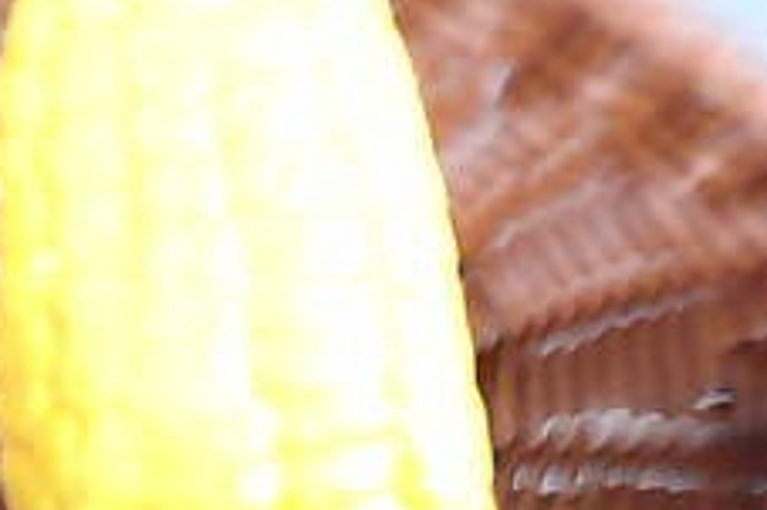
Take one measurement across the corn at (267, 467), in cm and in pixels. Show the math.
True size: about 3.5 cm
Opposite edges: (3, 499), (490, 441)
Size in pixels = sqrt((490 - 3)^2 + (499 - 441)^2) = 490 px
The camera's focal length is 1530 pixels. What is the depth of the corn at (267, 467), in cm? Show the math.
Distance from the camera = focal length * true size / size in pixels = 1530 * 3.5 / 490 = 10.9 cm
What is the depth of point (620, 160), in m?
0.238
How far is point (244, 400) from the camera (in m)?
0.101
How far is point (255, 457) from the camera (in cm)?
10.1
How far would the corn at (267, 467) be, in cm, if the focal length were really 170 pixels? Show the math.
Distance from the camera = focal length * true size / size in pixels = 170 * 3.5 / 490 = 1.2 cm
